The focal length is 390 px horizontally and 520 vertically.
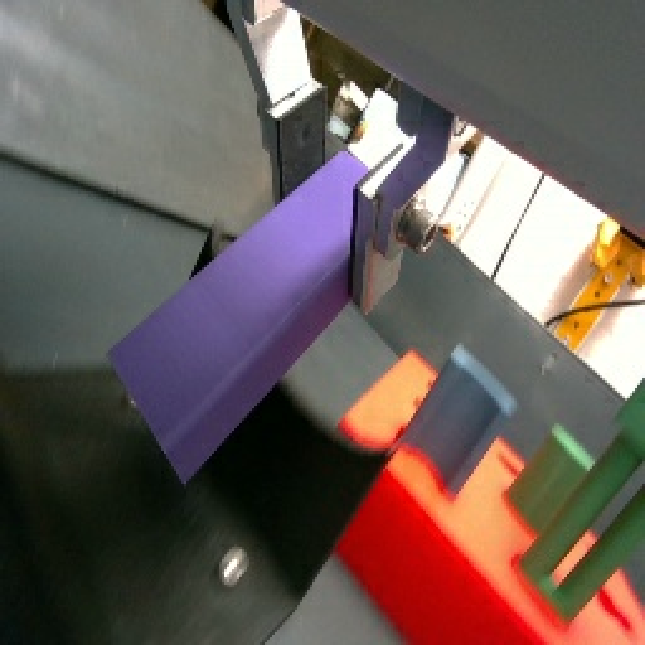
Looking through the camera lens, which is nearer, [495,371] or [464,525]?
[464,525]

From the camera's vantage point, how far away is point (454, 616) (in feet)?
0.619

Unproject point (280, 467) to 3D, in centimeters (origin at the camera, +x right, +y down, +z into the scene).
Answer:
(-1.5, 4.7, 17.1)

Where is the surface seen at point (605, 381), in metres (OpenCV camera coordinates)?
(0.359, 0.055, 0.480)

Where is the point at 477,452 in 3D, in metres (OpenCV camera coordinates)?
(0.087, 0.053, 0.211)

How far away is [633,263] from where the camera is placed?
0.519 metres

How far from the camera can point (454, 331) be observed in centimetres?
55.4

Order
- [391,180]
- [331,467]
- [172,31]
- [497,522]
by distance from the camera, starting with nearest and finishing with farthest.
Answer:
[391,180] < [331,467] < [497,522] < [172,31]

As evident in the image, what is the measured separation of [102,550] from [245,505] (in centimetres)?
6.3

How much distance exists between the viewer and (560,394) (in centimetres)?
49.4

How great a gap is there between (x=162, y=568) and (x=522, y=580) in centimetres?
17.9

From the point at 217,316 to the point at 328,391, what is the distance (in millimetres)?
250

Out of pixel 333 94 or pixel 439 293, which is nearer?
pixel 439 293

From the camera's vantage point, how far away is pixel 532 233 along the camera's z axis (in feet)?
2.000

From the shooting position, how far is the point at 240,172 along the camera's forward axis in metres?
0.484

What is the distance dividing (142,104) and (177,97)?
51 mm

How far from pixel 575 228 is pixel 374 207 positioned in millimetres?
613

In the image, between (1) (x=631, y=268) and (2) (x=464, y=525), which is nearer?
(2) (x=464, y=525)

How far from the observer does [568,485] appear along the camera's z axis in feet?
0.826

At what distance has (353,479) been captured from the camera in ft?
0.504

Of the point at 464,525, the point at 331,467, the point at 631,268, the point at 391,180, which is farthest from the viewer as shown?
the point at 631,268

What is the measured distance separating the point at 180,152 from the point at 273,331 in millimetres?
345

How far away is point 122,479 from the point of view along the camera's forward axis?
15.3 cm
